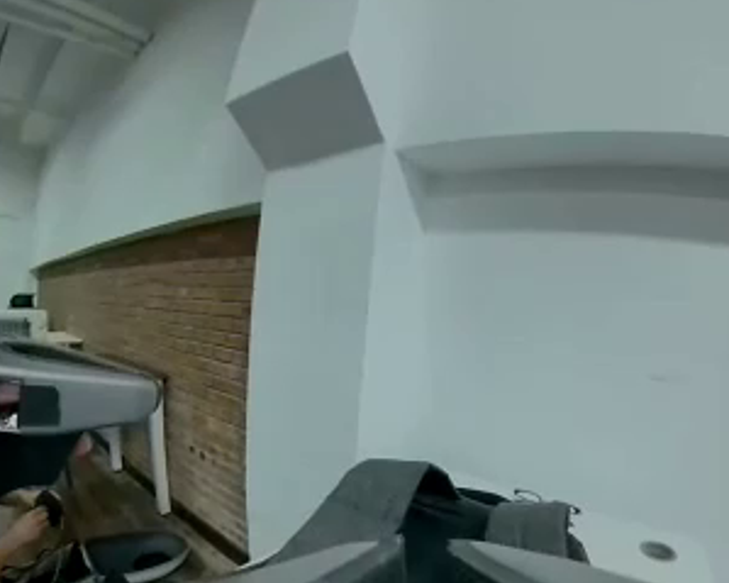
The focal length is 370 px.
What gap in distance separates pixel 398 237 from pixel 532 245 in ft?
0.980

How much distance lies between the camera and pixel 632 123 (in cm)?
52.0

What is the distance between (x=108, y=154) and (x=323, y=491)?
2517 mm

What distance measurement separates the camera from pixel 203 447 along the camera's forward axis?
1.528 m

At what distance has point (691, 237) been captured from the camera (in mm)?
553

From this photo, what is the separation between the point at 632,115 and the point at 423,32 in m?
0.523

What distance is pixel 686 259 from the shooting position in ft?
1.821

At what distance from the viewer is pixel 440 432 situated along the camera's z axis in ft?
2.737

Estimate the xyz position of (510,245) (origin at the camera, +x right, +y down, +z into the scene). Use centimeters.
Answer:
(32.0, -11.0, 77.9)

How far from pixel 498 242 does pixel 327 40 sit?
0.563 m

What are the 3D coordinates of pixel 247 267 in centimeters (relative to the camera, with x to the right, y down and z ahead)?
(-43.3, -9.5, 137.4)

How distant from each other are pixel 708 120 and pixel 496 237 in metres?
0.479

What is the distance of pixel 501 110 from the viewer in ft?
2.196

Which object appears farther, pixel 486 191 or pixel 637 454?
pixel 486 191

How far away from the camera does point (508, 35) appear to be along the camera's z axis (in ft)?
2.225

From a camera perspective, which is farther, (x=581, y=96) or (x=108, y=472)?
(x=108, y=472)

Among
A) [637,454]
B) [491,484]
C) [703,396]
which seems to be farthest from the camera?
[491,484]

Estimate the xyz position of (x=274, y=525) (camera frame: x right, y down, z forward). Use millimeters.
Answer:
(-278, 651, 915)

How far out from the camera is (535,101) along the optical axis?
63.1 cm

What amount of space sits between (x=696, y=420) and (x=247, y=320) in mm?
1366

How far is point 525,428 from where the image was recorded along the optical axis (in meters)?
0.712

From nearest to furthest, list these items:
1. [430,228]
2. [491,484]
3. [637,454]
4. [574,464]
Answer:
1. [637,454]
2. [574,464]
3. [491,484]
4. [430,228]
